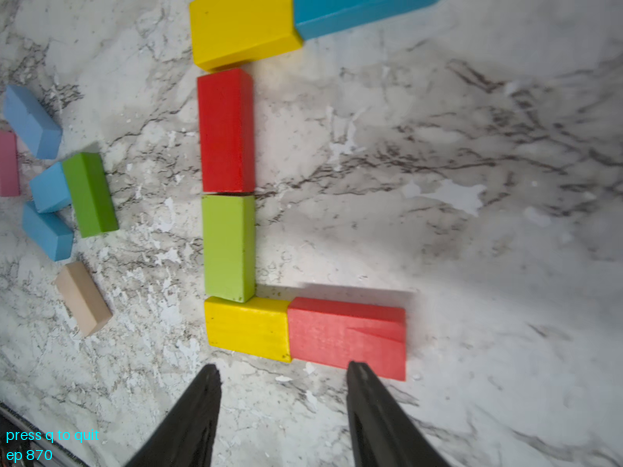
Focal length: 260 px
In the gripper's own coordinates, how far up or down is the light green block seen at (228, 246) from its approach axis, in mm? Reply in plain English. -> The tool-frame vertical offset from the gripper line to the light green block seen at (228, 246) comes out to 10 mm up.
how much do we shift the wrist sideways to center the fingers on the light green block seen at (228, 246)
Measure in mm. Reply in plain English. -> Relative to the jaws, the side-to-side position of the light green block seen at (228, 246) is 30 mm left.
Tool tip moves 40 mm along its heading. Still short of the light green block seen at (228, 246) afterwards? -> Yes.
